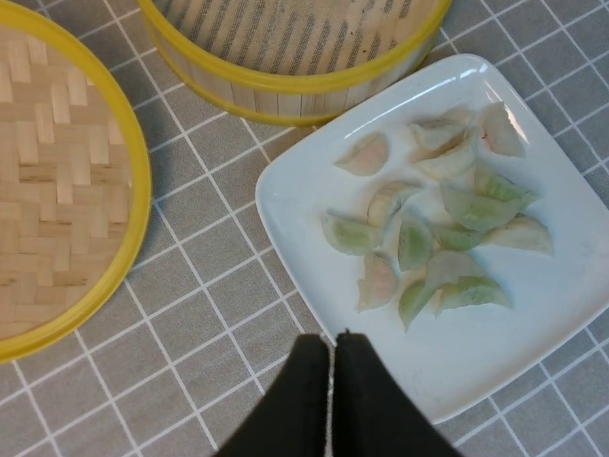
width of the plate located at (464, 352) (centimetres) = 24.1
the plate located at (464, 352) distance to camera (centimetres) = 44.7
